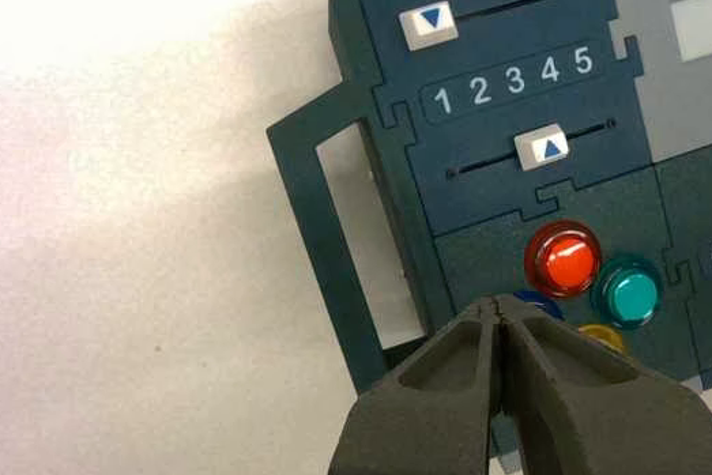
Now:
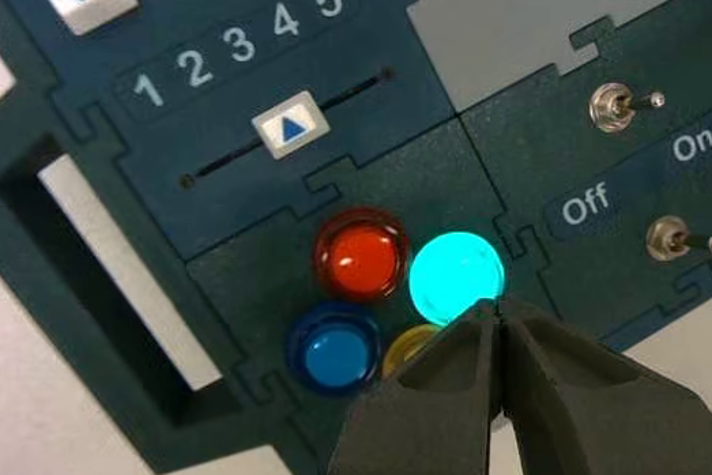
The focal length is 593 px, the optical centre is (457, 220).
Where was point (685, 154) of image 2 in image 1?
out of view
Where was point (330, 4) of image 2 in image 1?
[583, 64]
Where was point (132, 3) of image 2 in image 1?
[455, 35]
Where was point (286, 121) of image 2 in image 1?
[549, 142]
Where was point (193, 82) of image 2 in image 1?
[476, 100]
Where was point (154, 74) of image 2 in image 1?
[451, 89]
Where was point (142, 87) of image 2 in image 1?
[439, 97]
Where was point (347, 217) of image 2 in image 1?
[560, 226]
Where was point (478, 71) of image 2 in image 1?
[673, 134]
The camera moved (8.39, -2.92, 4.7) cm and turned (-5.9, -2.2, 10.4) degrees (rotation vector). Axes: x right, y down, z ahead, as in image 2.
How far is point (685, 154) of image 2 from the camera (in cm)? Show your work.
Same point in image 1: out of view, so can't triangulate
Estimated depth ≈ 21.4 cm
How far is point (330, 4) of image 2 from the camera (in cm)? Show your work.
Same point in image 1: (583, 64)
Lens distortion: small
Corrected for the turn = (583, 64) rotated by (5.9, 2.2, -10.4) degrees = (574, -28)
Disparity in x = 574 - 330 = 244 px
Pixels from centre = 574 - 457 = 117 px
Depth = (focal length · move right - pixels from centre · move ahead) / disparity = (593 · 8.39 - 117 · 4.7) / 244 = (4975.27 - 549.9) / 244 = 4425.37 / 244 = 18.1 cm
